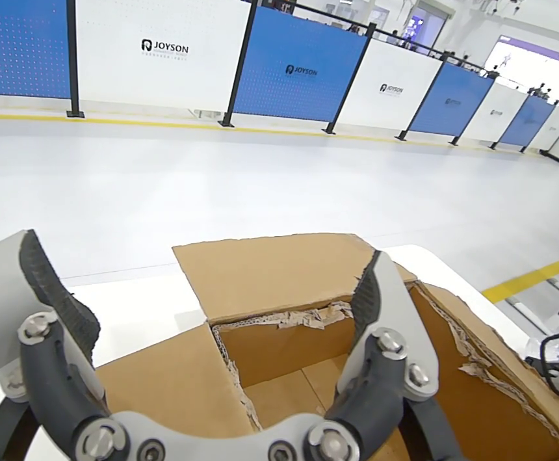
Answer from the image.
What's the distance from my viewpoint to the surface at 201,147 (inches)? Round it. About 101 in
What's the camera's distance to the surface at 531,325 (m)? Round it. About 2.07 m
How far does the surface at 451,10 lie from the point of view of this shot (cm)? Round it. About 687 cm
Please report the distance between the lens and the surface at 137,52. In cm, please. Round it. About 231 cm
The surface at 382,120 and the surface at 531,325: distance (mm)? About 2916 mm
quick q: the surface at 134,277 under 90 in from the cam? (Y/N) Y
